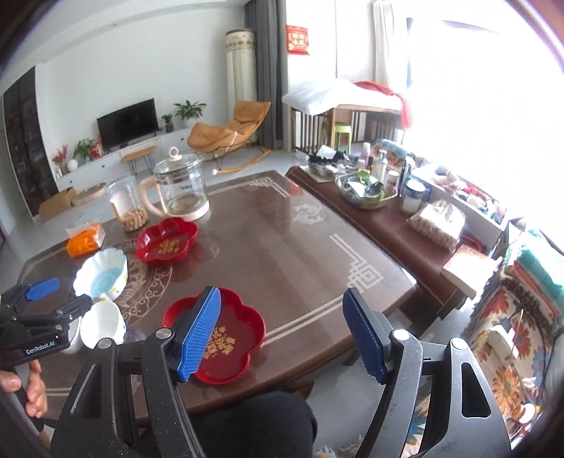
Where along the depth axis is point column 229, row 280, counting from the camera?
around 45.3 centimeters
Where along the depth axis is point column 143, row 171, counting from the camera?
around 239.1 centimeters
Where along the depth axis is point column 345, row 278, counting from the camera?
around 44.7 centimeters
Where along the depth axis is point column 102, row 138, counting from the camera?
around 198.4 centimeters
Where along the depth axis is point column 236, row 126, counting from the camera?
around 213.1 centimeters
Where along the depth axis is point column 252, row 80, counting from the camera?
around 228.1 centimeters
